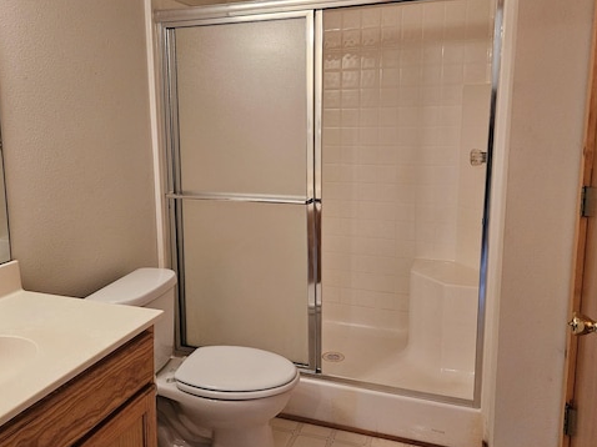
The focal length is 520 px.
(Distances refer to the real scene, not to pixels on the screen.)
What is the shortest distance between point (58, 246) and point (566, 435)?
184 cm

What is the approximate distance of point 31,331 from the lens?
131 cm

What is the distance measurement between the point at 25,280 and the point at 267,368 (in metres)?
0.90

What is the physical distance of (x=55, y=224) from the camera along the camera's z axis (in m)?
1.77

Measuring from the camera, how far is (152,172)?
2.33 m

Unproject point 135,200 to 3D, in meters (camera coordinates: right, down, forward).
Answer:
(-0.71, -0.10, 2.22)

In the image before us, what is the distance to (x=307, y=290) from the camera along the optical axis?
7.78 ft

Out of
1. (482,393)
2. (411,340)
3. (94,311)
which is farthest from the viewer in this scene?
(411,340)

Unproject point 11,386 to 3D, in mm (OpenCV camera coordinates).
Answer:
(-579, 328, 1030)

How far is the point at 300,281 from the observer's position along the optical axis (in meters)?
2.39

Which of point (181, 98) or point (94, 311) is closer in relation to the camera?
point (94, 311)

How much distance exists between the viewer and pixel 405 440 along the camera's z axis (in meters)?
2.24

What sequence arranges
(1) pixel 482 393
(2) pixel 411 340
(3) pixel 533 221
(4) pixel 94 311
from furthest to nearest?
(2) pixel 411 340
(1) pixel 482 393
(3) pixel 533 221
(4) pixel 94 311

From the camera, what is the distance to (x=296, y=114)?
2200 millimetres

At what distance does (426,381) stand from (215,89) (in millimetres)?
1671

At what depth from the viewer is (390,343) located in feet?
9.63

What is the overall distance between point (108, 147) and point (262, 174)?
0.68 meters

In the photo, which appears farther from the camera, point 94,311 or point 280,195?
point 280,195

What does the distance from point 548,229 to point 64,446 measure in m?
1.56

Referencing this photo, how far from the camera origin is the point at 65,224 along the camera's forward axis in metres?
1.82

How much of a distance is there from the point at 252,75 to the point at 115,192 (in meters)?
0.78

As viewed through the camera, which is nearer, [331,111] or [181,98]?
[181,98]

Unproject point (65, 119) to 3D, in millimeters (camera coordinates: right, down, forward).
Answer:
(-827, -370, 1776)
